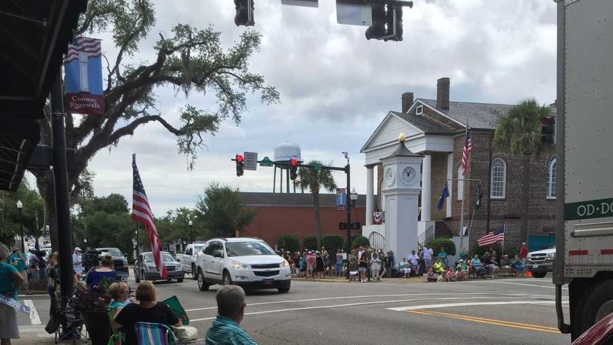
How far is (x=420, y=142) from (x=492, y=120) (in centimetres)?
506

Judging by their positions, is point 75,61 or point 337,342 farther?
point 75,61

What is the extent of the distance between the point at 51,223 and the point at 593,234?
2162 centimetres

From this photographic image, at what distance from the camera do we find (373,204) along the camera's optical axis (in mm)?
50719

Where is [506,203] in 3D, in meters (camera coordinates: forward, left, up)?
(41.75, -13.12, -2.03)

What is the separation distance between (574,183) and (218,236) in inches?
2100

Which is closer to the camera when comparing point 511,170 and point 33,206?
point 511,170

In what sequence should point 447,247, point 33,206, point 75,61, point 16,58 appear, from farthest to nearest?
point 33,206 > point 447,247 > point 75,61 > point 16,58

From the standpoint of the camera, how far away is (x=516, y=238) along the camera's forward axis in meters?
41.6

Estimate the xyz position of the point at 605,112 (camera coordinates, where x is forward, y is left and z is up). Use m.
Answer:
(7.29, -3.42, 0.68)

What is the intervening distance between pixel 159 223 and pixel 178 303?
73029 millimetres

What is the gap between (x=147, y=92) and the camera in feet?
91.1

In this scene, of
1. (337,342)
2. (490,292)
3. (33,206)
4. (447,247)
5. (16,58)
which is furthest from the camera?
(33,206)

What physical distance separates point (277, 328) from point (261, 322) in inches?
34.5

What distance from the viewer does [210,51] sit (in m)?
28.4

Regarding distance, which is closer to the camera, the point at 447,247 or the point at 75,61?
the point at 75,61

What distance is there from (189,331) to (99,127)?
22238mm

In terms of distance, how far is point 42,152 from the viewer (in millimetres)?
10836

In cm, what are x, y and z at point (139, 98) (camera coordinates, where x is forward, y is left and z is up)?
(2761, 723, 321)

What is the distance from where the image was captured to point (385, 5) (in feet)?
37.9

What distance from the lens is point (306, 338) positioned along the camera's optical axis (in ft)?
36.0

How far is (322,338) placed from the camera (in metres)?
10.9

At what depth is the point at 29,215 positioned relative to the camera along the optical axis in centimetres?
6588
